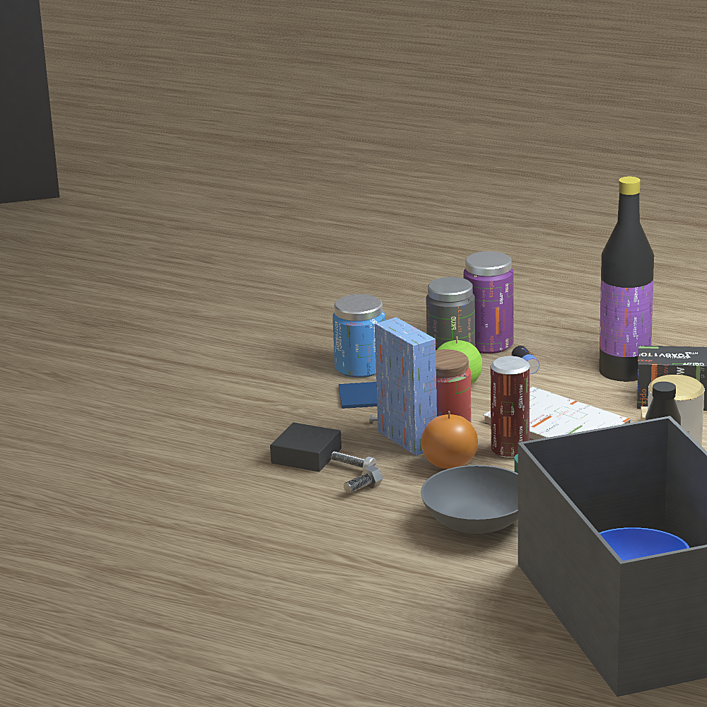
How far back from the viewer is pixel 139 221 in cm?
354.4

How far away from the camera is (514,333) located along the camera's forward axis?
3036 millimetres

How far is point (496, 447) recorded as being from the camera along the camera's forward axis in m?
2.656

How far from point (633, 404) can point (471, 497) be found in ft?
1.222

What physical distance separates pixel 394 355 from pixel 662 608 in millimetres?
667

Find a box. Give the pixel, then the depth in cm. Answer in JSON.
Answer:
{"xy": [305, 447], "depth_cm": 264.7}

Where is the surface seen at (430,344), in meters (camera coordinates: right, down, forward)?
(0.105, -0.012, 2.622)

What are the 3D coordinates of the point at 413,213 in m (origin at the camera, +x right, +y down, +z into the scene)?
(0.110, -0.255, 3.534)

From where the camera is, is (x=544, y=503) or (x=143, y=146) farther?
(x=143, y=146)

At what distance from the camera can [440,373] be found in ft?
8.724

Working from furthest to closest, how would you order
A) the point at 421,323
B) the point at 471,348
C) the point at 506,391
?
1. the point at 421,323
2. the point at 471,348
3. the point at 506,391

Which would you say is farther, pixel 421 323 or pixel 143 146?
pixel 143 146

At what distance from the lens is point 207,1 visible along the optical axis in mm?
4983

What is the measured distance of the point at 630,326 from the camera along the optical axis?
9.277 ft

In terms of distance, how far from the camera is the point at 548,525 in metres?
2.274

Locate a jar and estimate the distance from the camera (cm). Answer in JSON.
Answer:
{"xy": [356, 334], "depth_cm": 287.3}

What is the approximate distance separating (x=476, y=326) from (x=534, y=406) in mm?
227

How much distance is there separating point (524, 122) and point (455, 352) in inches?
54.62

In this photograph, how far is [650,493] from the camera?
241.4 cm
